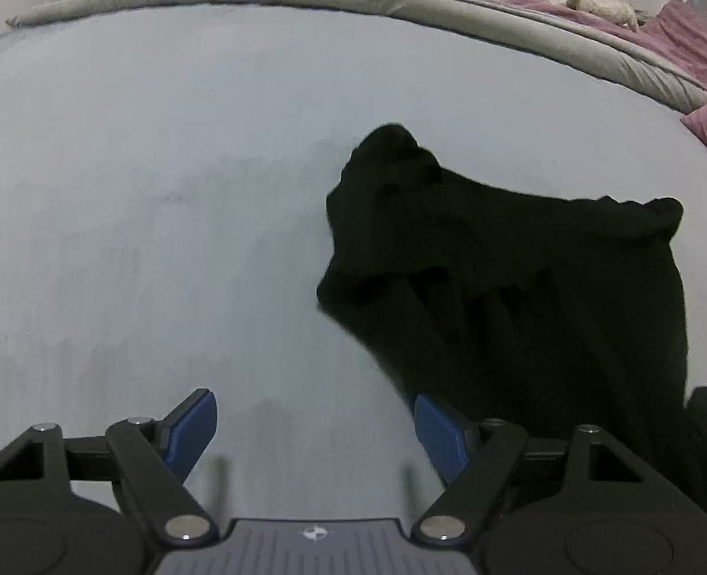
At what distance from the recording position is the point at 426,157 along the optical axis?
0.317 metres

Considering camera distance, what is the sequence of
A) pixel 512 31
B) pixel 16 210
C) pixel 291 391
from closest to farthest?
pixel 291 391 → pixel 16 210 → pixel 512 31

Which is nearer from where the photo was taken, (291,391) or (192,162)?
(291,391)

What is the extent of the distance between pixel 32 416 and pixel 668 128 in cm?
95.4

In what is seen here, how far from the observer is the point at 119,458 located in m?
0.076

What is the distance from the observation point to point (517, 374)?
0.208 m

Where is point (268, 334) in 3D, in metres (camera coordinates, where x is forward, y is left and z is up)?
(0.223, 0.044, -0.024)

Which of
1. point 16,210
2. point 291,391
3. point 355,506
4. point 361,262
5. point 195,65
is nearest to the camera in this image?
point 355,506

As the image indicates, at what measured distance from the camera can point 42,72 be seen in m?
0.487

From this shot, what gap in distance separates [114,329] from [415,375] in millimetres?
161

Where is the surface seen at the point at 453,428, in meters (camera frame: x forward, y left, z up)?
(0.105, -0.026, -0.036)

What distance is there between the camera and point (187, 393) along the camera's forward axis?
0.193 meters

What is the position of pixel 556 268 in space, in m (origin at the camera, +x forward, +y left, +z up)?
(0.270, -0.137, 0.013)

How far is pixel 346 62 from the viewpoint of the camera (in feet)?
1.732

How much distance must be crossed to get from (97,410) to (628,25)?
3.964 ft

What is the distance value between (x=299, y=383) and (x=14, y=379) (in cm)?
15.8

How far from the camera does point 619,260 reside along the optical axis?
0.280 m

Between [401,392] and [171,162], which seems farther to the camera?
[171,162]

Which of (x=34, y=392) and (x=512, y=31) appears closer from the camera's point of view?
(x=34, y=392)

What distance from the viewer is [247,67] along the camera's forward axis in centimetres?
48.5

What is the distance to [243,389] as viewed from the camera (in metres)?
0.200

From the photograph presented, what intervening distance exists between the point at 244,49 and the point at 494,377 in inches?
21.77

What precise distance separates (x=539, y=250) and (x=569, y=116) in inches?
14.48
